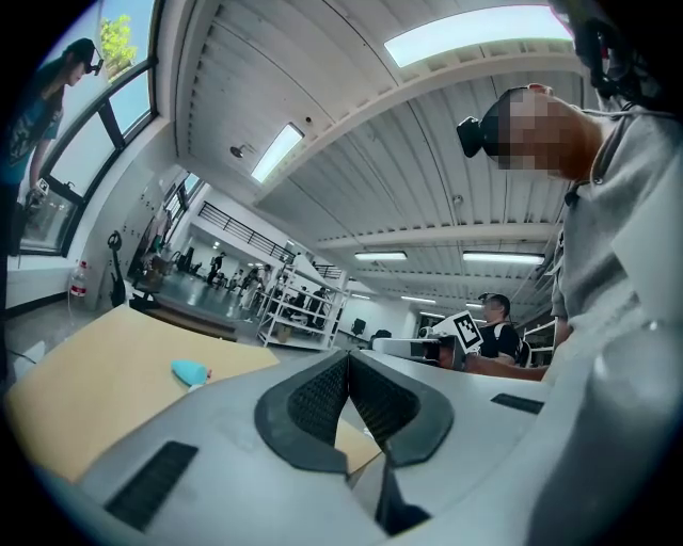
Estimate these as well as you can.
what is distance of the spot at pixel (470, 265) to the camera 2905 mm
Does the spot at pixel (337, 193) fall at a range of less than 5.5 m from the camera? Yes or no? yes
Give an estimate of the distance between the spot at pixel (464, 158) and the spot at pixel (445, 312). 5092 mm
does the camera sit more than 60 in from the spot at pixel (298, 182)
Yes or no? yes
